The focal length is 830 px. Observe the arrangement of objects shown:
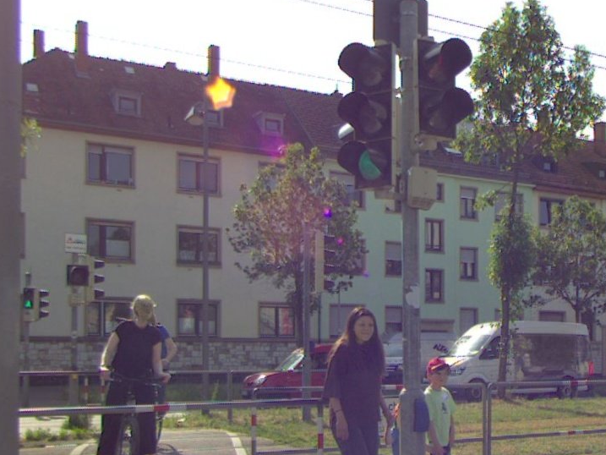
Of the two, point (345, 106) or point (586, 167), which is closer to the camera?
point (345, 106)

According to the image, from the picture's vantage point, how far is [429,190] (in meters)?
5.11

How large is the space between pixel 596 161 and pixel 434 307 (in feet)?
51.0

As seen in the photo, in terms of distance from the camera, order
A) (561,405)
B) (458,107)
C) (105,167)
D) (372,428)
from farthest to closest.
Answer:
(105,167) > (561,405) > (372,428) > (458,107)

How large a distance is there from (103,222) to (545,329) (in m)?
22.7

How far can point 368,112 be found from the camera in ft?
16.2

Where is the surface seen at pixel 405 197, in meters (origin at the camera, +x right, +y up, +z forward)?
(0.62, 0.17, 4.99)

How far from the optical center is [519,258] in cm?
1946

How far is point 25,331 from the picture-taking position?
3491cm

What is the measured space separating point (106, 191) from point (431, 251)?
16187 mm

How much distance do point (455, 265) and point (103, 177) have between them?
1814cm

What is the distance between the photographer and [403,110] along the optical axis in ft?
16.8

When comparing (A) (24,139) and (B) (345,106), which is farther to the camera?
(A) (24,139)

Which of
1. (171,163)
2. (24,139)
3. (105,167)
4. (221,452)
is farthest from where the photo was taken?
(105,167)

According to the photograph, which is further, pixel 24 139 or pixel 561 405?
pixel 24 139

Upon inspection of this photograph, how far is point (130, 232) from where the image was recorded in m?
37.1

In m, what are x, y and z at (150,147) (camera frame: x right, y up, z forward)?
(-6.49, 3.20, 37.91)

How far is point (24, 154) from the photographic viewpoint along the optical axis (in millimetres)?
35802

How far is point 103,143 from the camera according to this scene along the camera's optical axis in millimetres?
37253

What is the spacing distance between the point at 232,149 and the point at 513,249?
22099 mm

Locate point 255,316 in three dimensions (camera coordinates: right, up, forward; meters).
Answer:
(-2.13, -3.99, 38.98)

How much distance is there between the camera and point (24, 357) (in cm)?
3484

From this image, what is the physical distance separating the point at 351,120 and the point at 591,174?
157 ft
